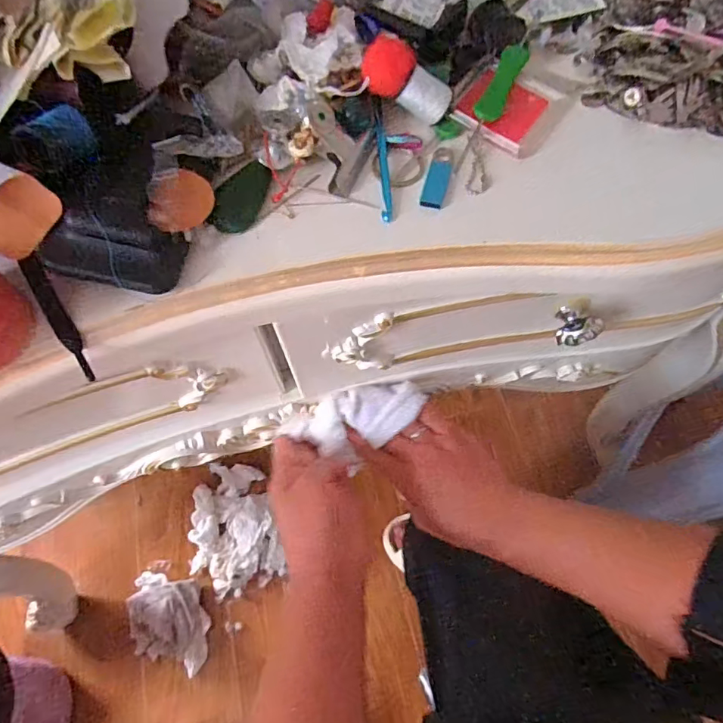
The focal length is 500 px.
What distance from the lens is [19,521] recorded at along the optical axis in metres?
0.406

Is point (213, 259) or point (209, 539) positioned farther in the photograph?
point (209, 539)

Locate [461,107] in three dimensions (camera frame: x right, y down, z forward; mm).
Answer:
(60, -151, 300)

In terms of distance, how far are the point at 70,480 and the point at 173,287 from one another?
239 millimetres

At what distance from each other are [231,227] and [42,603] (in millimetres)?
837

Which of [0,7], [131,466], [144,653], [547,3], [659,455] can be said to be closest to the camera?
[0,7]

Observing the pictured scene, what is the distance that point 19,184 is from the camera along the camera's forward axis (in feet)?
0.775

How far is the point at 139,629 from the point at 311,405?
683 mm

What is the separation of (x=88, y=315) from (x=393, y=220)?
0.166 m

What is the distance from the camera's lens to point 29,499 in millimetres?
396

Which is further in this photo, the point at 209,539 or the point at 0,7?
the point at 209,539

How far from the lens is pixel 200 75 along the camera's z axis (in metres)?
0.288

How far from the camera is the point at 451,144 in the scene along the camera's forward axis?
294mm

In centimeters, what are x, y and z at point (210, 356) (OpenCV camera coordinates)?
(-9.8, -0.3, 32.8)

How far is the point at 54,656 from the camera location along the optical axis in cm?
82.8

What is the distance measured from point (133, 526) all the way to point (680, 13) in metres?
1.023

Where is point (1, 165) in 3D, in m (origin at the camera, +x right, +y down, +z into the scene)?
(-0.166, -0.091, 0.232)

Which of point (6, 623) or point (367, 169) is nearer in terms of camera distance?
point (367, 169)

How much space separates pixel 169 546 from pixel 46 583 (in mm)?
202

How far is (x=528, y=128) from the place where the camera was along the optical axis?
29.7 centimetres

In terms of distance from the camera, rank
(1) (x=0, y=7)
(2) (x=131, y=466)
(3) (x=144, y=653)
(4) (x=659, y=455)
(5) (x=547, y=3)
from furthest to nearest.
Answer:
1. (3) (x=144, y=653)
2. (4) (x=659, y=455)
3. (2) (x=131, y=466)
4. (5) (x=547, y=3)
5. (1) (x=0, y=7)

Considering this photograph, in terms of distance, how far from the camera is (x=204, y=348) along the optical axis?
0.316 m

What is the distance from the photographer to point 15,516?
40.4cm
